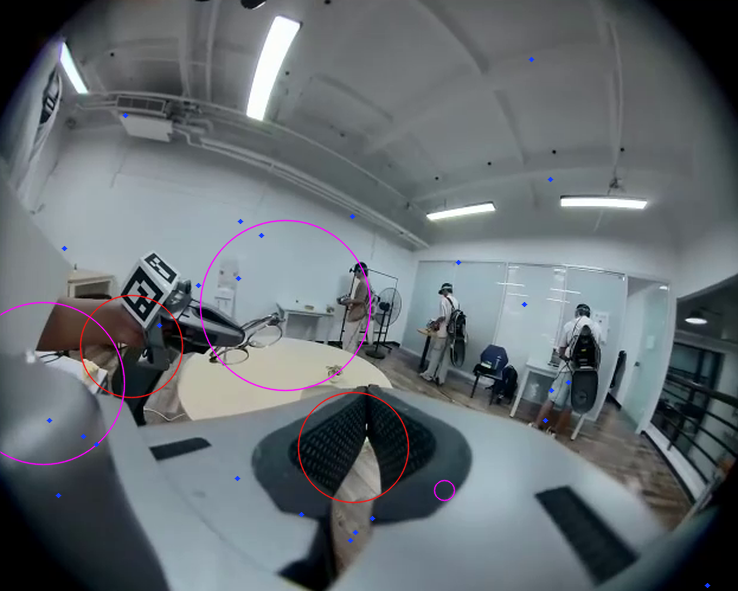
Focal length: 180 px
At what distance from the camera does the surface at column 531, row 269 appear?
Relative to the camera, the surface at column 531, row 269 sits at a depth of 2.52 metres.

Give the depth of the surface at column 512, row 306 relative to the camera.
The range from the camera to the surface at column 512, row 306 is 2.72 metres.

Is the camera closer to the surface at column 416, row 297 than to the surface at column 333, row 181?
no

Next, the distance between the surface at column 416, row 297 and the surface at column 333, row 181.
distance from the surface at column 416, row 297 to the surface at column 333, row 181 is roughly 3.16 metres

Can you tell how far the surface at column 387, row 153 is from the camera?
The surface at column 387, row 153 lies at roughly 2.64 metres from the camera.

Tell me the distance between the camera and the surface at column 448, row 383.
The surface at column 448, row 383 is at a depth of 2.71 metres.

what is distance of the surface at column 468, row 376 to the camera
The depth of the surface at column 468, row 376 is 3.06 metres.

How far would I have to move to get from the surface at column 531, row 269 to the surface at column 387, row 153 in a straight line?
The estimated distance from the surface at column 387, row 153 to the surface at column 531, row 269 is 3.24 metres.

